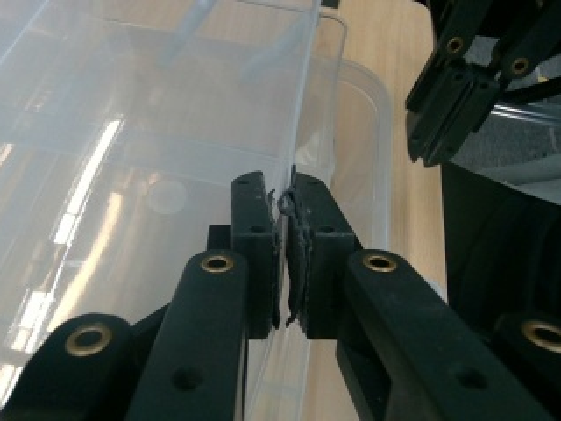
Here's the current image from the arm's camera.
How much distance separates the camera from the spot at pixel [16, 325]?
1. 13.7 cm
2. 21.3 cm
3. 8.8 cm
4. 33.2 cm
2
camera to the spot at pixel [256, 241] distance pls
1. 4.9 cm
2. 13.8 cm
3. 2.9 cm
4. 8.2 cm
4
does the spot at pixel [130, 271] exceed 10 cm in distance from the camera
1. Yes
2. No
1
From the camera, how far is the spot at pixel [437, 183]?
1. 59.2 cm
2. 10.9 cm
3. 19.2 cm
4. 33.7 cm
4
Please tell me the depth of the spot at pixel [525, 20] as seen from the camera.
1. 8.4 cm
2. 14.6 cm
3. 4.9 cm
2
Tell me the distance from the viewpoint to the spot at pixel [386, 139].
1. 42.4 cm
2. 22.6 cm
2
How far is the spot at pixel [395, 125] from me, looking through this camera?
1. 74.5 cm
2. 36.3 cm
2
If I drew a straight line from the spot at pixel [395, 125] to the spot at pixel [386, 139], how long would it be?
1. 14.9 cm
2. 7.1 cm
1
